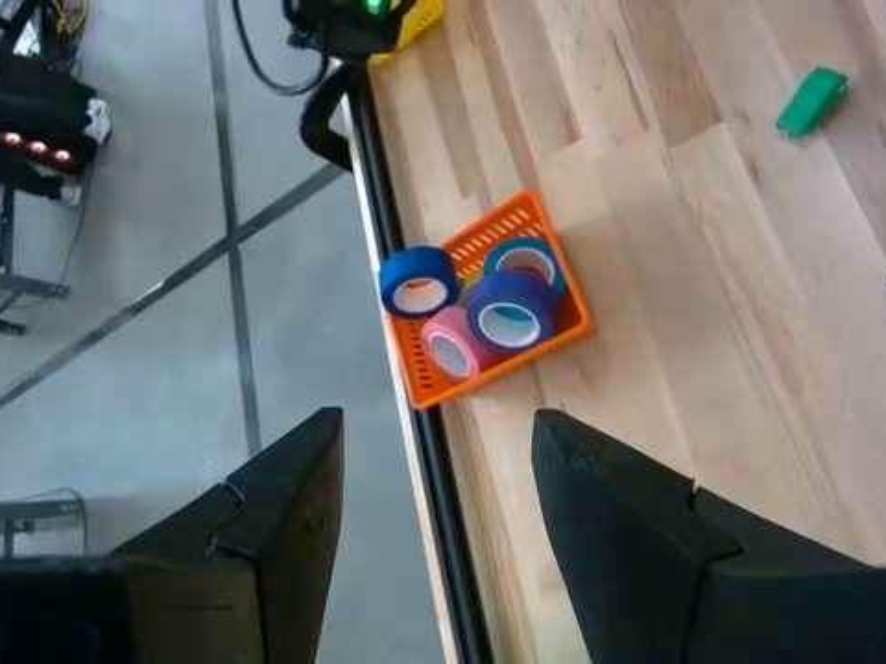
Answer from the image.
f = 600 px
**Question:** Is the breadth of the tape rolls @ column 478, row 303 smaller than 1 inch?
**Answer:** No.

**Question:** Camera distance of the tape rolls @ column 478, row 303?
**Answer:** 0.411 meters.

